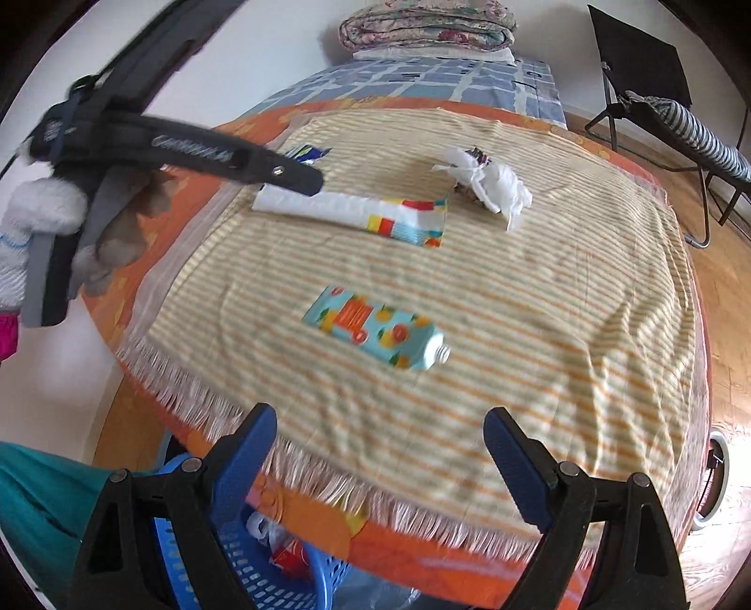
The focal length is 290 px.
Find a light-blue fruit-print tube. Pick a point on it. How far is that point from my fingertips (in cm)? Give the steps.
Where the fingertips would meet: at (380, 406), depth ≈ 12.9 cm
Light-blue fruit-print tube: at (375, 328), depth ≈ 19.7 cm
Forward = object depth - fingertip depth = 19.7 - 12.9 = 6.8 cm
Right of the fingertips ≈ -0.3 cm
Down from the fingertips ≈ -3.5 cm
Total distance = √(forward² + right² + down²) = √(6.8² + (-0.3)² + (-3.5)²) = 7.7 cm
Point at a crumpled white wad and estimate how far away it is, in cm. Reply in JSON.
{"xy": [488, 183], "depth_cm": 21.1}
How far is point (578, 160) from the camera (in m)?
0.273
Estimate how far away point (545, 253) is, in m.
0.215
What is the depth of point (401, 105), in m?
0.419
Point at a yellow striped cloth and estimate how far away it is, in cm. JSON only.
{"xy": [563, 305], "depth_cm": 19.1}
